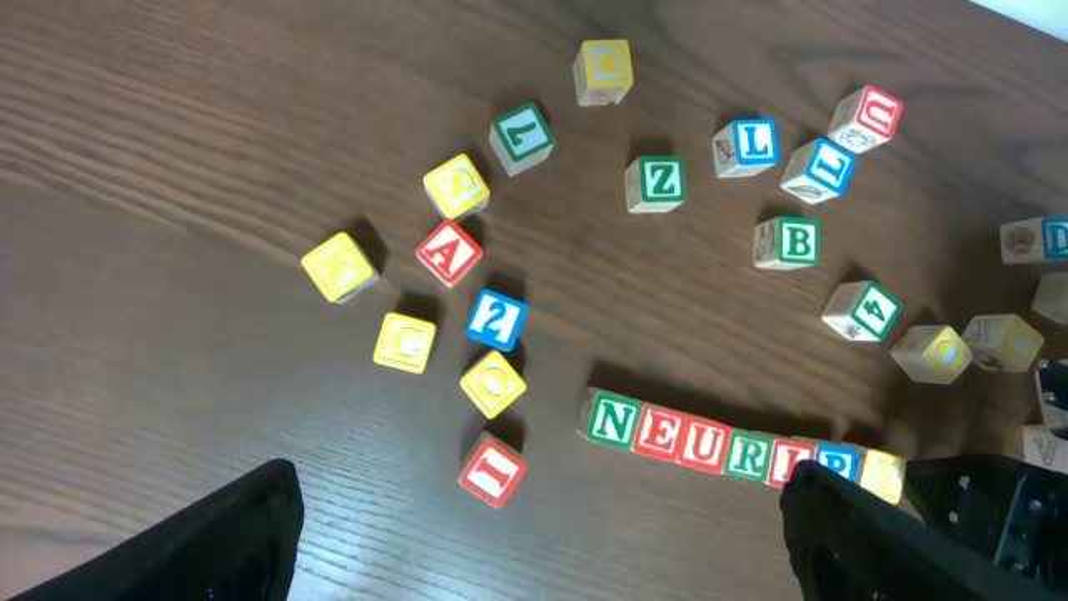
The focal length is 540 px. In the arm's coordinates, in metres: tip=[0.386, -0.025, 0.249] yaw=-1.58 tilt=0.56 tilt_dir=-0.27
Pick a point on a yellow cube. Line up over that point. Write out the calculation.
Yellow cube: at (491, 383)
Going straight down, the gripper lands at: (471, 389)
Error right in the picture ≈ 0.012 m
Error up in the picture ≈ 0.003 m
Picture right, in the arm's axes = (cos(yaw), sin(yaw)) = (cos(-1.58), sin(-1.58)) = (-0.009, -1.000)
Picture up, in the arm's axes = (-sin(yaw), cos(yaw)) = (1.000, -0.009)
Move = error right × picture right + error up × picture up = 0.012 × (-0.009, -1.000) + 0.003 × (1.000, -0.009) = (0.003, -0.012) m
New position = tip + move = (0.386, -0.025) + (0.003, -0.012) = (0.389, -0.037) m
Distance to move = √(0.003² + (-0.012)²) = 0.012 m
Lined up already (within 0.02 m)? 0.012 < 0.02, so yes
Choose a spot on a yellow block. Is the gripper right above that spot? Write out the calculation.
Yellow block: at (406, 336)
Going straight down, the gripper lands at: (471, 389)
Error right in the picture ≈ -0.038 m
Error up in the picture ≈ 0.030 m
Picture right, in the arm's axes = (cos(yaw), sin(yaw)) = (cos(-1.58), sin(-1.58)) = (-0.009, -1.000)
Picture up, in the arm's axes = (-sin(yaw), cos(yaw)) = (1.000, -0.009)
Move = error right × picture right + error up × picture up = -0.038 × (-0.009, -1.000) + 0.030 × (1.000, -0.009) = (0.030, 0.038) m
New position = tip + move = (0.386, -0.025) + (0.030, 0.038) = (0.416, 0.013) m
Distance to move = √(0.030² + 0.038²) = 0.048 m
Lined up (within 0.02 m)? 0.048 ≥ 0.02, so no
